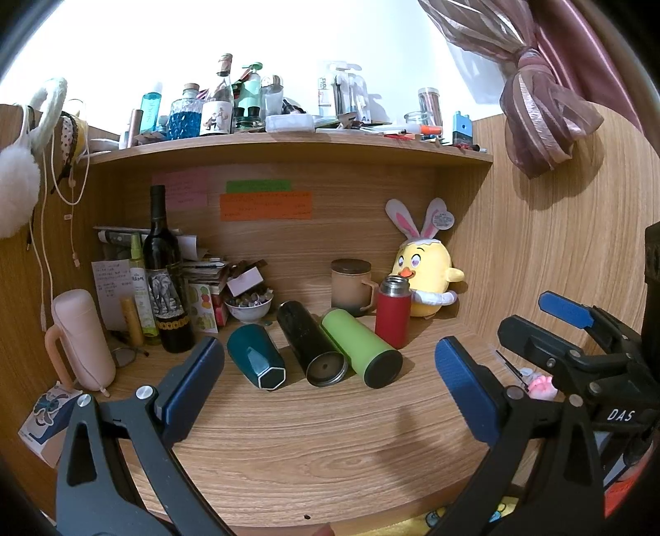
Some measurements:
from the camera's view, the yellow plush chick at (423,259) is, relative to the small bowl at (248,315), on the right.
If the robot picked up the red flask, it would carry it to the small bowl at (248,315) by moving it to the left in the frame.
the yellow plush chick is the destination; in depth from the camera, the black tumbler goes farther
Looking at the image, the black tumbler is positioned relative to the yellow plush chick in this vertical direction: down.
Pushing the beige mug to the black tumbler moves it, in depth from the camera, closer
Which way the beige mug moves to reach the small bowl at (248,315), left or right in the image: left.
